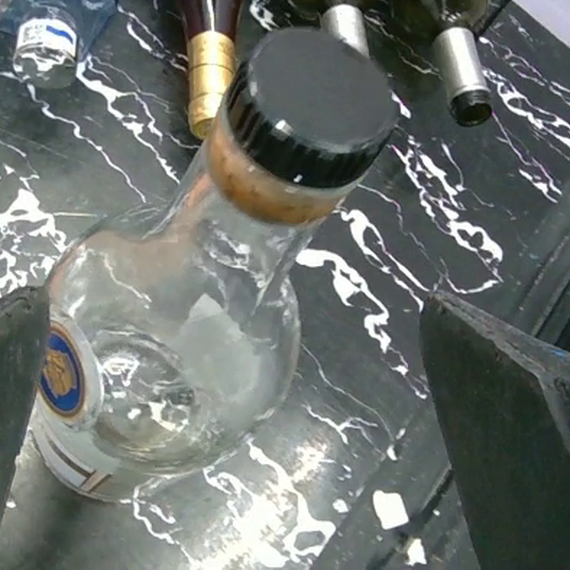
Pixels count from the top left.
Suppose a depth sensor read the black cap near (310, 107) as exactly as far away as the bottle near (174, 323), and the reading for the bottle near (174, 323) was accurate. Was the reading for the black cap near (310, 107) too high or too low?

too high

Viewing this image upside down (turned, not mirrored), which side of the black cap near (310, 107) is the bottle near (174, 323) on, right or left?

right

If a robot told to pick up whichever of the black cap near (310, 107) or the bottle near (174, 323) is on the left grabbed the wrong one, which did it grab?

the black cap

